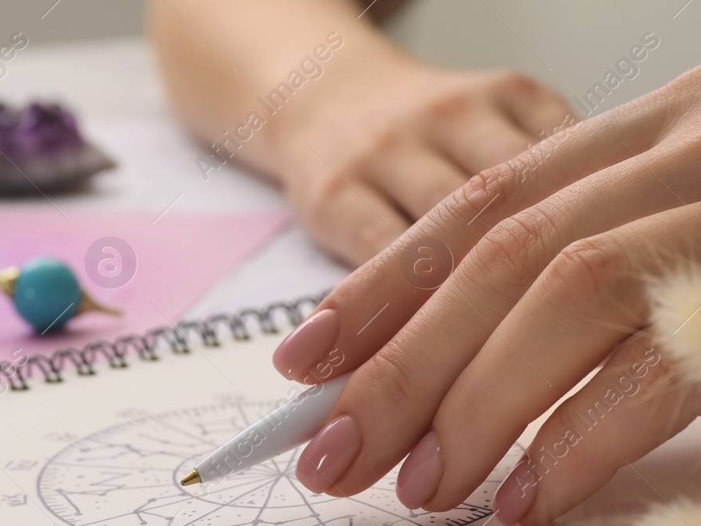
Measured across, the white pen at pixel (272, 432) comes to 0.9 cm.
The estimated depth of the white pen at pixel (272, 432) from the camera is 34.0 cm.
